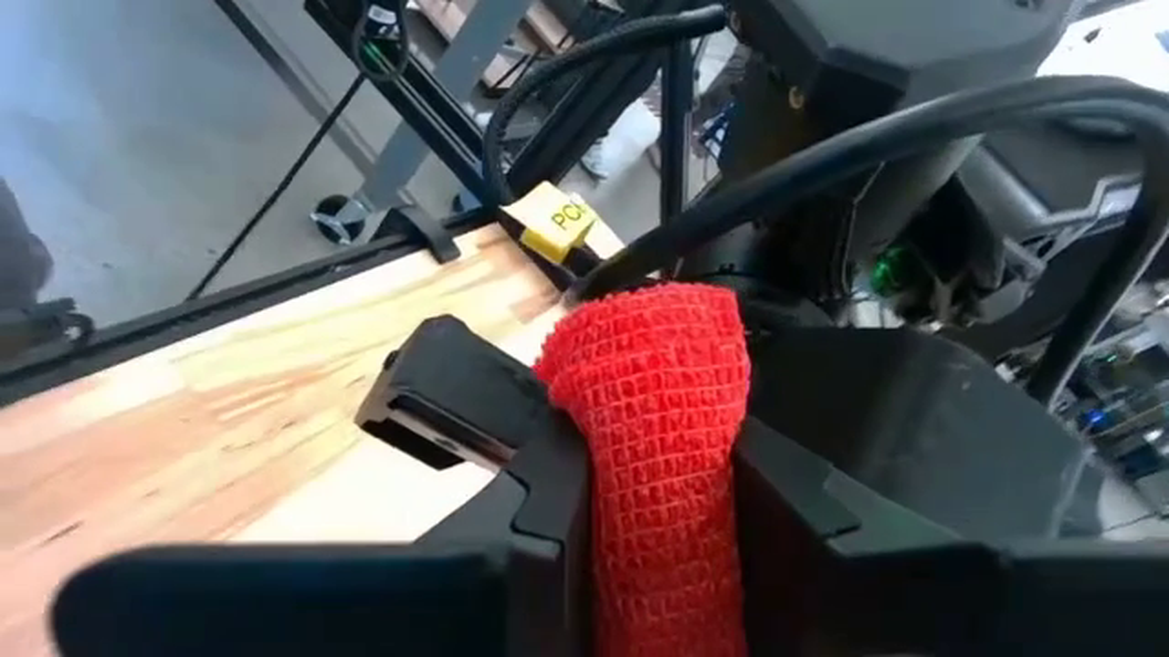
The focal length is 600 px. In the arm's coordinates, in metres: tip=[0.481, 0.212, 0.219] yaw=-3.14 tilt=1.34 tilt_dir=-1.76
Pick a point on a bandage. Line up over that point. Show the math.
Bandage: at (649, 429)
Going straight down, the gripper lands: below the picture
Error right in the picture ≈ -0.014 m
Error up in the picture ≈ -0.019 m (measured parallel to the ground, though from here the point appears above the landing spot)
Picture right, in the arm's axes = (cos(yaw), sin(yaw)) = (cos(-3.14), sin(-3.14)) = (-1.000, -0.002)
Picture up, in the arm's axes = (-sin(yaw), cos(yaw)) = (0.002, -1.000)
Move = error right × picture right + error up × picture up = -0.014 × (-1.000, -0.002) + (-0.019) × (0.002, -1.000) = (0.014, 0.019) m
Target = tip + move = (0.481, 0.212) + (0.014, 0.019) = (0.495, 0.231) m
Distance to move = √(0.014² + 0.019²) = 0.024 m
Lined up before the move (within 0.02 m)? 0.024 ≥ 0.02, so no
